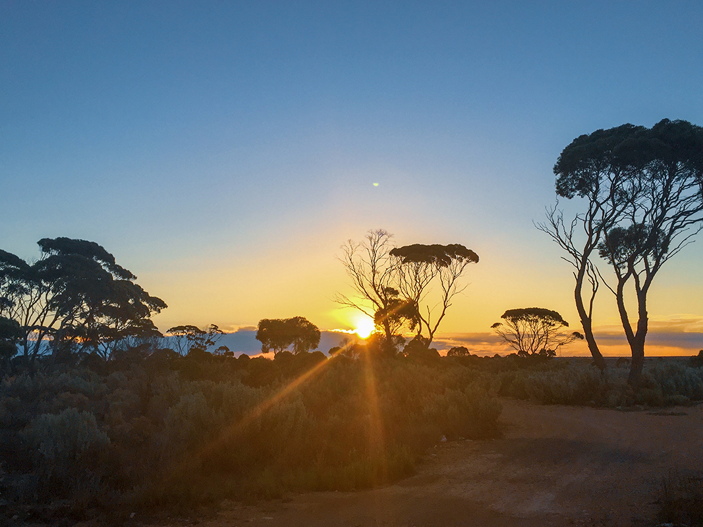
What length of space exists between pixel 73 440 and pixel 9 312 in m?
31.6

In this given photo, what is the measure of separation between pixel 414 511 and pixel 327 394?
779 cm

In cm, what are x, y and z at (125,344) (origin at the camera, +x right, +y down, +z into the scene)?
(-1698, 609, 3633)

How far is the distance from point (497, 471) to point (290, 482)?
3.62 meters

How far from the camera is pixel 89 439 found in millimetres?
7479

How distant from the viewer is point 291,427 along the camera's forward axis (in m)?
9.17

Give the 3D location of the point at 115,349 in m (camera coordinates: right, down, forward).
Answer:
(-17.06, 6.25, 34.99)

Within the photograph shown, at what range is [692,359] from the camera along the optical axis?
3331cm

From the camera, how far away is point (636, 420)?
1317cm

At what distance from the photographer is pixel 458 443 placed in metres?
11.1

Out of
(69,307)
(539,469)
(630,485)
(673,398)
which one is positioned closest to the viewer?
(630,485)

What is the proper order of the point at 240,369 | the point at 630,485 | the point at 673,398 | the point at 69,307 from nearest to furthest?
the point at 630,485 < the point at 673,398 < the point at 240,369 < the point at 69,307

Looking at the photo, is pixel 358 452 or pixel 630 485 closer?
pixel 630 485

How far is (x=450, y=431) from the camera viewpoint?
1166 cm

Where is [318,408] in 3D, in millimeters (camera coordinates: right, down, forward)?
(-847, 3767, 12415)

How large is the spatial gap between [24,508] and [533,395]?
58.1ft

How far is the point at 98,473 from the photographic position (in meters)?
6.99

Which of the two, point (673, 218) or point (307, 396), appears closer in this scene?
point (307, 396)

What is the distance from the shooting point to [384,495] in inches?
286

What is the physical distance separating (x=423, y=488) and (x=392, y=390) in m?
7.54

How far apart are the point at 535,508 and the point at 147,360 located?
81.9 ft

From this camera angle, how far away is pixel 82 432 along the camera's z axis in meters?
7.49

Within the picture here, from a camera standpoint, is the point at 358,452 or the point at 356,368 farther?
the point at 356,368
